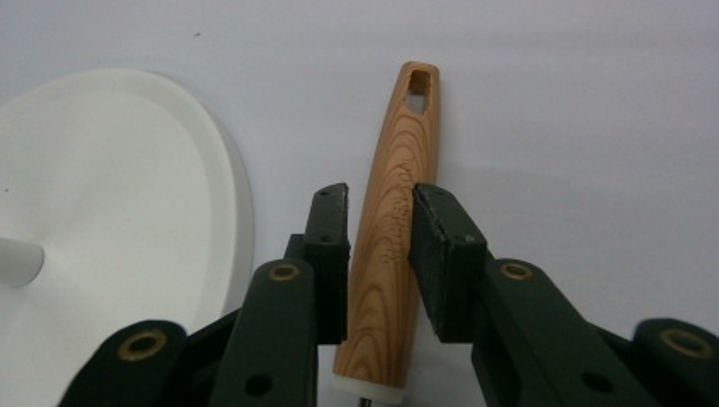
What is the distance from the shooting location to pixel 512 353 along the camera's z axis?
0.187ft

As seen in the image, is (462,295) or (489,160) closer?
(462,295)

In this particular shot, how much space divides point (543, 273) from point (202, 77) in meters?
0.184

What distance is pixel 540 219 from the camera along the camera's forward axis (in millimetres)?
128

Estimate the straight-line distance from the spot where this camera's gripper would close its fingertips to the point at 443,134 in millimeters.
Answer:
55

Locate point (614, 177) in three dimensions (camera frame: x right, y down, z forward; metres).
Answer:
(0.088, -0.009, 0.126)

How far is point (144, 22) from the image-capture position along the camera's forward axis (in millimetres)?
215

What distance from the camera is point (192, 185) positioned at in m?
0.155

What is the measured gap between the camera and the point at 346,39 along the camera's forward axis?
175 mm

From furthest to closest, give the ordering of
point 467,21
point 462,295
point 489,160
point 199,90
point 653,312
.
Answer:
point 199,90
point 467,21
point 489,160
point 653,312
point 462,295

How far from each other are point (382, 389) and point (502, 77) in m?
0.125

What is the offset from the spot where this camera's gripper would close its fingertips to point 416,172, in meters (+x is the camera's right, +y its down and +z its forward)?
(0.009, -0.016, 0.004)

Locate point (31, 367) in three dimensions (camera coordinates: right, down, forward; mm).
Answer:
(-130, 65, 145)

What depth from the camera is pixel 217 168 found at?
15.4cm

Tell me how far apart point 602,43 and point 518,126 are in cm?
4.8

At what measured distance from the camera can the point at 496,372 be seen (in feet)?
0.213

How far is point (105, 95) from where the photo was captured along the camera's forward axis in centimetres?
18.6

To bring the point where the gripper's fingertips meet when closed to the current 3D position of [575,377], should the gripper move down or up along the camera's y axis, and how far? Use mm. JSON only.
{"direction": "down", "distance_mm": 16}

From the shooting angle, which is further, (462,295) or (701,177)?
(701,177)

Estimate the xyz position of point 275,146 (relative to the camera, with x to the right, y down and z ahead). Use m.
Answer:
(-0.037, -0.025, 0.164)

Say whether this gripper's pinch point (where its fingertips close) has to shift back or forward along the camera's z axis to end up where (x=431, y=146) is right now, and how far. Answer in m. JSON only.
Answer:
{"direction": "forward", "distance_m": 0.022}

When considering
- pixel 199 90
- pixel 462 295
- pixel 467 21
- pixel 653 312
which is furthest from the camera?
pixel 199 90

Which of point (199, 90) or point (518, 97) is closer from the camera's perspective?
point (518, 97)

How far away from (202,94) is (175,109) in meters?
0.020

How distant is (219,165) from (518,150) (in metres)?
0.119

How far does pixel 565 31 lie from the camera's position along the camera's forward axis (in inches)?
5.86

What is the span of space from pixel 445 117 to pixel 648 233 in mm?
80
